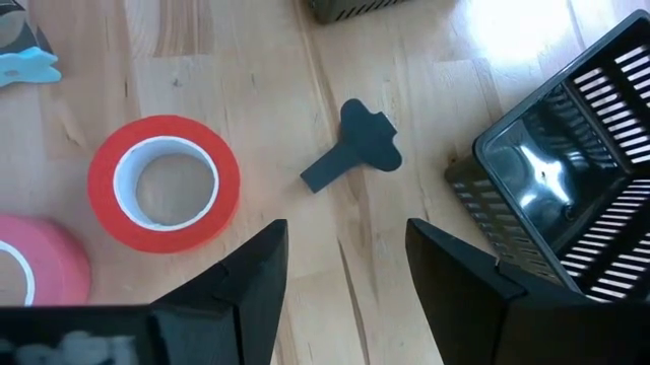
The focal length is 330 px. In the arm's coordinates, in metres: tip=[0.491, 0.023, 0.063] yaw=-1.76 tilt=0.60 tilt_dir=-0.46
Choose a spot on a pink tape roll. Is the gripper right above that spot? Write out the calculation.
Pink tape roll: pixel (30, 269)
Where the gripper would land: (318, 245)
Error right in the picture ≈ -0.117 m
Error up in the picture ≈ -0.011 m
Picture right, in the arm's axes = (cos(yaw), sin(yaw)) = (cos(-1.76), sin(-1.76)) = (-0.188, -0.982)
Picture up, in the arm's axes = (-sin(yaw), cos(yaw)) = (0.982, -0.188)
Move = error right × picture right + error up × picture up = -0.117 × (-0.188, -0.982) + (-0.011) × (0.982, -0.188) = (0.011, 0.117) m
New position = tip + move = (0.491, 0.023) + (0.011, 0.117) = (0.502, 0.140) m
Distance to move = √(0.011² + 0.117²) = 0.118 m
Lined up (within 0.02 m)? 0.118 ≥ 0.02, so no
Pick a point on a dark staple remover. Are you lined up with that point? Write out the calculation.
Dark staple remover: pixel (355, 152)
Where the gripper would land: (318, 245)
Error right in the picture ≈ 0.012 m
Error up in the picture ≈ 0.041 m
Picture right, in the arm's axes = (cos(yaw), sin(yaw)) = (cos(-1.76), sin(-1.76)) = (-0.188, -0.982)
Picture up, in the arm's axes = (-sin(yaw), cos(yaw)) = (0.982, -0.188)
Move = error right × picture right + error up × picture up = 0.012 × (-0.188, -0.982) + 0.041 × (0.982, -0.188) = (0.038, -0.019) m
New position = tip + move = (0.491, 0.023) + (0.038, -0.019) = (0.529, 0.004) m
Distance to move = √(0.038² + (-0.019)²) = 0.042 m
Lined up (within 0.02 m)? 0.042 ≥ 0.02, so no
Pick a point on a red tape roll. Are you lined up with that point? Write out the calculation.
Red tape roll: pixel (163, 183)
Where the gripper would land: (318, 245)
Error right in the picture ≈ -0.079 m
Error up in the picture ≈ 0.030 m
Picture right, in the arm's axes = (cos(yaw), sin(yaw)) = (cos(-1.76), sin(-1.76)) = (-0.188, -0.982)
Picture up, in the arm's axes = (-sin(yaw), cos(yaw)) = (0.982, -0.188)
Move = error right × picture right + error up × picture up = -0.079 × (-0.188, -0.982) + 0.030 × (0.982, -0.188) = (0.044, 0.072) m
New position = tip + move = (0.491, 0.023) + (0.044, 0.072) = (0.535, 0.095) m
Distance to move = √(0.044² + 0.072²) = 0.084 m
Lined up (within 0.02 m)? 0.084 ≥ 0.02, so no
